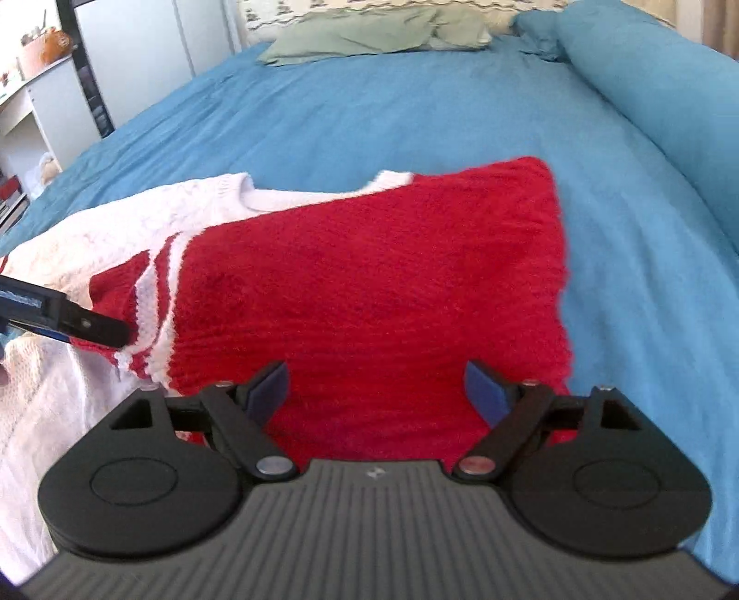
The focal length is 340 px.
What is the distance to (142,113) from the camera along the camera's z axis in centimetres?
65.8

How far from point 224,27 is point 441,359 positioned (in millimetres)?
1804

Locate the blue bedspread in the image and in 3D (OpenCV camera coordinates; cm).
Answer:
(369, 111), at (-0.9, -26.5, 43.9)

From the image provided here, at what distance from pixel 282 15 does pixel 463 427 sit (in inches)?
58.68

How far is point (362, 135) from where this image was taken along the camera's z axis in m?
0.38

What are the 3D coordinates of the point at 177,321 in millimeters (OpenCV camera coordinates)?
(-116, 14, 177)

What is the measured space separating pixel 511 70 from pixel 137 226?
742 millimetres

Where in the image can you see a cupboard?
(42, 105)

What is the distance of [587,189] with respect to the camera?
0.28m

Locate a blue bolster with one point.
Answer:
[656, 93]

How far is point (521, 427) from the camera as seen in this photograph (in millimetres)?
70

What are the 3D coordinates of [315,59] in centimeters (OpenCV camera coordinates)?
(-16.0, -63.1, 74.6)

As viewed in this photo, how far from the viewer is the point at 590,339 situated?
17.7cm

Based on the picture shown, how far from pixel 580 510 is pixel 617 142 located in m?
0.49

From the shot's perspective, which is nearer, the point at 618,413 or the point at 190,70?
the point at 618,413

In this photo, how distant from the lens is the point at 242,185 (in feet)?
1.02

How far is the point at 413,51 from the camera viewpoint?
2.348 feet

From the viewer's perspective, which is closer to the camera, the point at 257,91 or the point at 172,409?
the point at 172,409

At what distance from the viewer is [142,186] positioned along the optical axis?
1.227 feet

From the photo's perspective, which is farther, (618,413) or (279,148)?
(279,148)

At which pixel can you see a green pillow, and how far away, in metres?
(369,37), 0.707 metres
